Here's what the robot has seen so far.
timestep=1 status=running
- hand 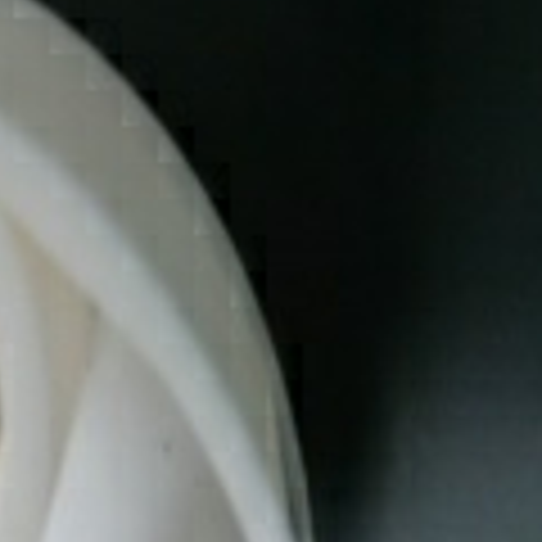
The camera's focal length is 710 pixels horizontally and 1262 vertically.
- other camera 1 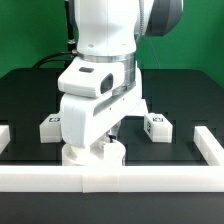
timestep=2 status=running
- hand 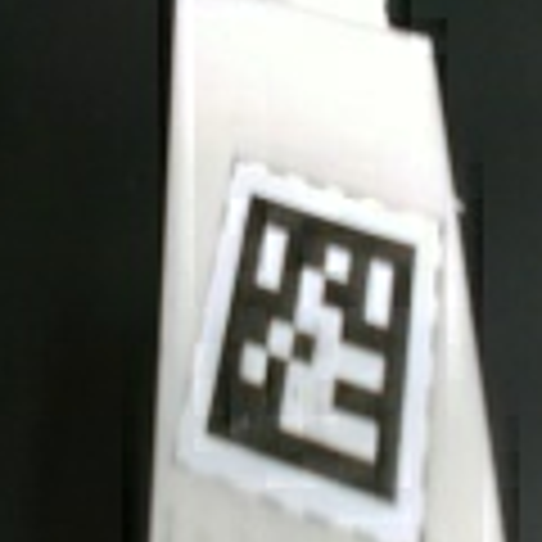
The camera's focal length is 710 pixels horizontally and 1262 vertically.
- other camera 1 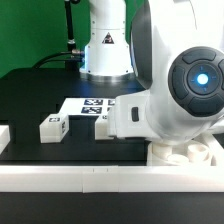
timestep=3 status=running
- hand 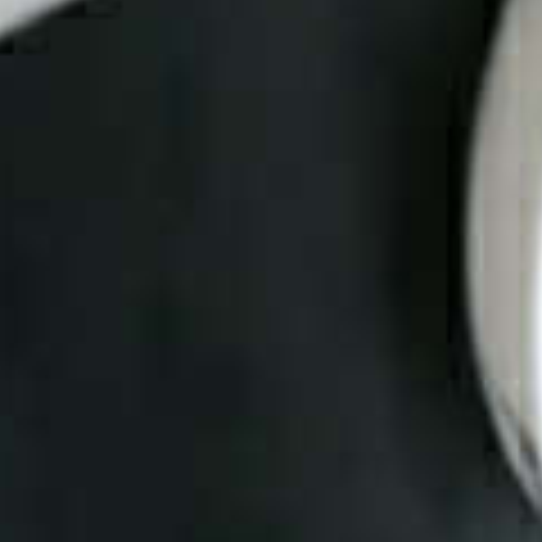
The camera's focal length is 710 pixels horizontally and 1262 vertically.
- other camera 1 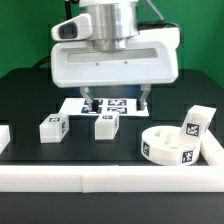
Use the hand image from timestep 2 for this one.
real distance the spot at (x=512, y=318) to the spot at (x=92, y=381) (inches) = 3.0
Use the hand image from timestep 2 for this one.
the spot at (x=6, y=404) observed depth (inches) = 4.8
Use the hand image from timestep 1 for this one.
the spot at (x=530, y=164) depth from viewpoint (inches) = 3.5
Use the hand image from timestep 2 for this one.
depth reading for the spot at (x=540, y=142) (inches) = 5.9
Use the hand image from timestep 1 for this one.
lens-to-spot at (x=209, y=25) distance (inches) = 3.3
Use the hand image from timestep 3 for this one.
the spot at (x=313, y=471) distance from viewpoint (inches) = 6.2
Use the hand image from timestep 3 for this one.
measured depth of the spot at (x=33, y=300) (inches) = 5.8
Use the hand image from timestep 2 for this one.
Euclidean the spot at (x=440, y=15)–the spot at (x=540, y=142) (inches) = 1.1
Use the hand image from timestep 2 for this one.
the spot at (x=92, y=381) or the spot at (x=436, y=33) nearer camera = spot at (x=92, y=381)
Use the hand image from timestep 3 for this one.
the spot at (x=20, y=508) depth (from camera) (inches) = 6.0
